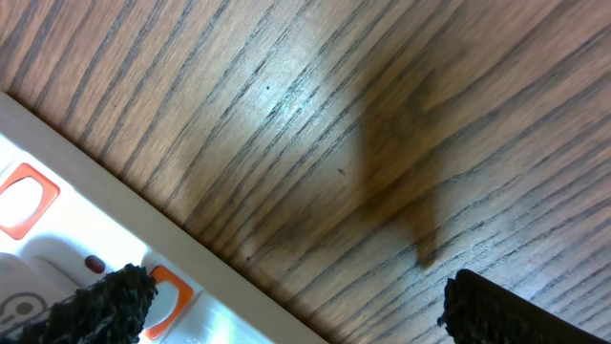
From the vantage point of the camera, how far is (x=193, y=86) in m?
0.103

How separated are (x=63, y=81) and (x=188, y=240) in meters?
0.072

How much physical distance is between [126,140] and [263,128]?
0.052 m

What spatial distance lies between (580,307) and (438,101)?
88 mm

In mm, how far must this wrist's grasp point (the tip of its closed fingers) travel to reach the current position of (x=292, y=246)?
22

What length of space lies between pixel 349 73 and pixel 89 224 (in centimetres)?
9.6

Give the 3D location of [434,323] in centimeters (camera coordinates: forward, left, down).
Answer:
(11.6, -5.0, 5.8)

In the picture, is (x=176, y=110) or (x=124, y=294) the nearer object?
(x=124, y=294)

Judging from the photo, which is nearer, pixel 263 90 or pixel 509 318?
pixel 509 318

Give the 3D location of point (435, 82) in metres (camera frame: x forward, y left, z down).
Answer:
(0.093, -0.040, -0.027)

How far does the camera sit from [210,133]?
0.107 m

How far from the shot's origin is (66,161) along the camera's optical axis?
105 mm

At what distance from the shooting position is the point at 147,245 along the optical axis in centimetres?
10.2

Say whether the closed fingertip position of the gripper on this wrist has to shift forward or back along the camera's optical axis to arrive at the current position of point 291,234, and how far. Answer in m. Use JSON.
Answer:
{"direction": "forward", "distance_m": 0.019}

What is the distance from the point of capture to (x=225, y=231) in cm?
11.7

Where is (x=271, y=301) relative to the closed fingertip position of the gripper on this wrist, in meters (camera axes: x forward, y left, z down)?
(0.024, 0.012, 0.015)

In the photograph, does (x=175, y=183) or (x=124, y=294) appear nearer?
(x=124, y=294)

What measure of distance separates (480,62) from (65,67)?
13.6 centimetres

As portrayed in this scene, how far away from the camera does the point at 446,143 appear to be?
97 mm

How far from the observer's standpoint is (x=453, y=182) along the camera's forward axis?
0.100 metres

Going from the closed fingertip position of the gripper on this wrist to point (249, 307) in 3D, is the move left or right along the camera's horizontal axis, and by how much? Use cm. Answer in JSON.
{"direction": "left", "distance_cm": 1.9}

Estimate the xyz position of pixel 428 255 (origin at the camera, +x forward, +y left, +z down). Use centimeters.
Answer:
(10.9, -4.4, 3.0)

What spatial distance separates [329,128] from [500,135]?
2.07 inches

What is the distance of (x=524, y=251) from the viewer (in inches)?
4.07

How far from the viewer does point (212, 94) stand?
0.103 m
